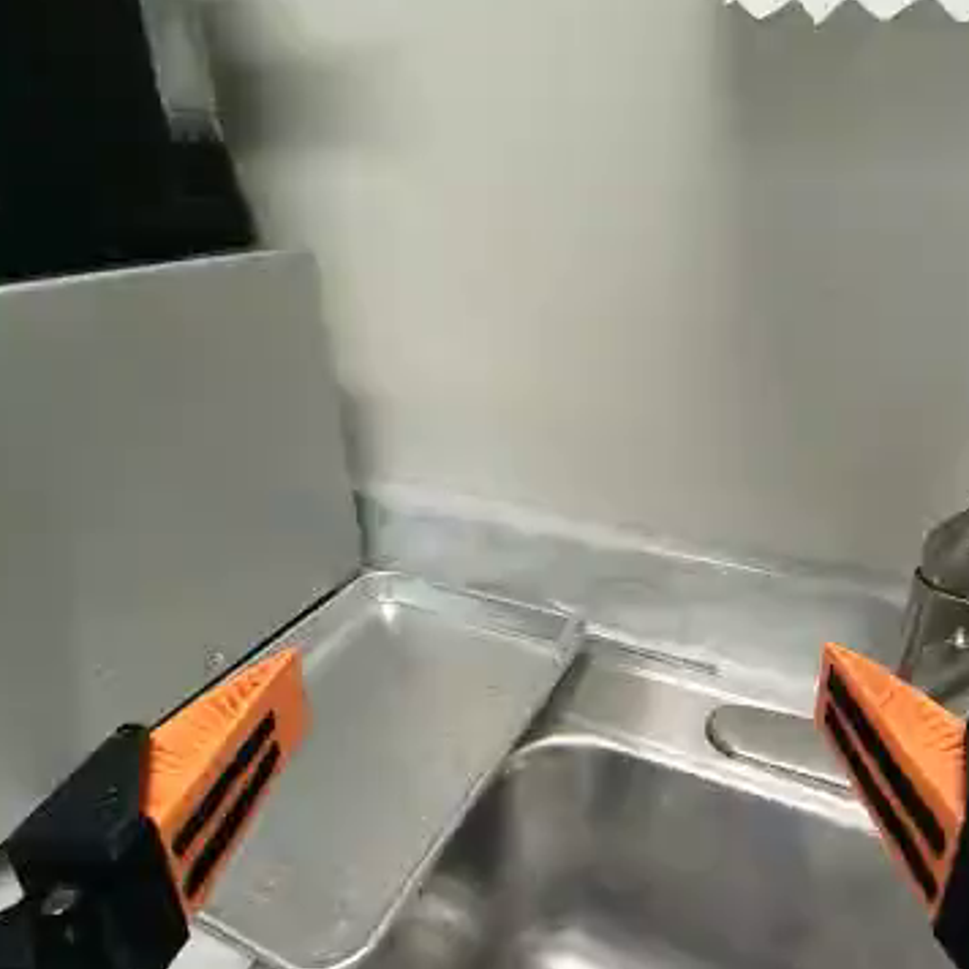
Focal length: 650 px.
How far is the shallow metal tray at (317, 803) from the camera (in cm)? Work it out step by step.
Physical size: about 31.8 cm
Endpoints: (227, 934), (464, 591)
Size in pixels = sqrt((464 - 227)^2 + (934 - 591)^2) = 417 px
Distance = focal length * physical size / size in pixels = 650 * 31.8 / 417 = 49.6 cm
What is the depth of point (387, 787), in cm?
44.0
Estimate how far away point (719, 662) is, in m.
0.548
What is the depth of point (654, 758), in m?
0.465
